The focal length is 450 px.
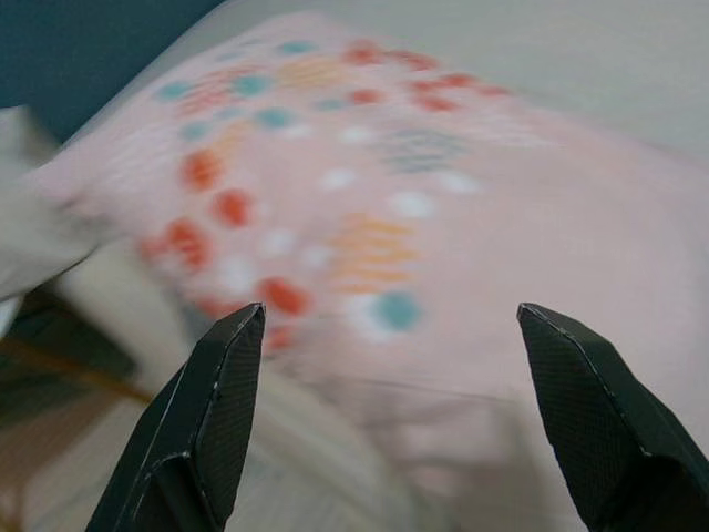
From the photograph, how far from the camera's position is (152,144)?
36.3 centimetres

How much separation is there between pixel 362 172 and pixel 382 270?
75mm

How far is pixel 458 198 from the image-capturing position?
0.29 metres

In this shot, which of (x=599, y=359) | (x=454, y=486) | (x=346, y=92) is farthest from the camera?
(x=346, y=92)

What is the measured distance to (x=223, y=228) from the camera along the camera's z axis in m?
0.32

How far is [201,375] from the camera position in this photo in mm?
80

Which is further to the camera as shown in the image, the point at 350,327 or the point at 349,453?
the point at 349,453

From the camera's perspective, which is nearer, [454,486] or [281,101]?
[454,486]

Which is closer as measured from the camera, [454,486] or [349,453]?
[454,486]

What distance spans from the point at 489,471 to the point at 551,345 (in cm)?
16.2

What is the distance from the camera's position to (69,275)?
619 millimetres

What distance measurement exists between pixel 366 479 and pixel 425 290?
0.642ft

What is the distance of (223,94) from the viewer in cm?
36.6

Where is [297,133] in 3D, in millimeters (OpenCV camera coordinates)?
(-42, -93, 330)

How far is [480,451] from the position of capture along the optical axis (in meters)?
0.23

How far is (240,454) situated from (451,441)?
0.577ft

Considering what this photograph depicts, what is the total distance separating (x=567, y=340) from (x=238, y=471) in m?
0.07

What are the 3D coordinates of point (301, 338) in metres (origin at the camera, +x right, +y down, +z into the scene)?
(-0.032, 0.048, 0.278)

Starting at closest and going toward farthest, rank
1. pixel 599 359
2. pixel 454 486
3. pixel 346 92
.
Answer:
1. pixel 599 359
2. pixel 454 486
3. pixel 346 92

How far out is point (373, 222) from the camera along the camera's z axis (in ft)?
0.95

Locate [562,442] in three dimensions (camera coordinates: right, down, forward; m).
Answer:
(0.043, 0.037, 0.092)

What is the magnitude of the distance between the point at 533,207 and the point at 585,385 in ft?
0.72

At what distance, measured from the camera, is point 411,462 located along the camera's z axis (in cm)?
24.7
